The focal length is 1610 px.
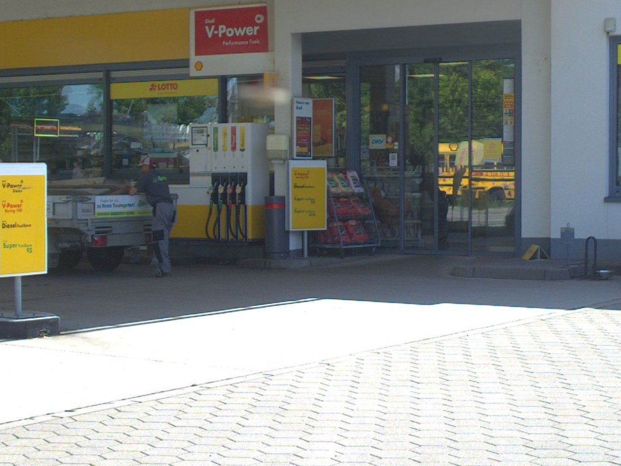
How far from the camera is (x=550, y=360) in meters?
12.5

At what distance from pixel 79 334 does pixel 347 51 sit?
10.7m

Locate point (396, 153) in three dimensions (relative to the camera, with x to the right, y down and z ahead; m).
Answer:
(1.52, -1.39, 28.60)

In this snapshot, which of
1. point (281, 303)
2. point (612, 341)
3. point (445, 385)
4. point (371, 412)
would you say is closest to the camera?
point (371, 412)

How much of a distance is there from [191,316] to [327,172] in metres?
7.23

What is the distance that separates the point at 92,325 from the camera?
15.2m

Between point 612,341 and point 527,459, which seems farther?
point 612,341

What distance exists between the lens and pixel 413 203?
87.3 ft

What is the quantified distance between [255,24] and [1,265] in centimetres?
1010

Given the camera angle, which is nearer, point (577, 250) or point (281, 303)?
point (281, 303)

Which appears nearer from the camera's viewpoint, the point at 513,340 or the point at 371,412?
the point at 371,412

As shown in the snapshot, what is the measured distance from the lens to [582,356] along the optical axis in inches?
501

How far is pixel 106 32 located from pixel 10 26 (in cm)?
226

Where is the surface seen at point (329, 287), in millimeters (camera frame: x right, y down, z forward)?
(220, 651, 19294)

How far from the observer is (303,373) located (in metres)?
11.9

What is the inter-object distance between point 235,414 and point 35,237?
4838mm

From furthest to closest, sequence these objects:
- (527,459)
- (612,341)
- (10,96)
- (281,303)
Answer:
(10,96)
(281,303)
(612,341)
(527,459)

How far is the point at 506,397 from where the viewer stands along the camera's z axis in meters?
10.6

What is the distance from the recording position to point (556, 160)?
2231cm

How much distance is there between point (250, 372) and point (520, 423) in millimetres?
2998

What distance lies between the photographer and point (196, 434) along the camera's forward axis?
945 centimetres

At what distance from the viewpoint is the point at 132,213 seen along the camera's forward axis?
70.1 ft

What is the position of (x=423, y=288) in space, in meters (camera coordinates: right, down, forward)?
(1.34, 0.65, 19.08)
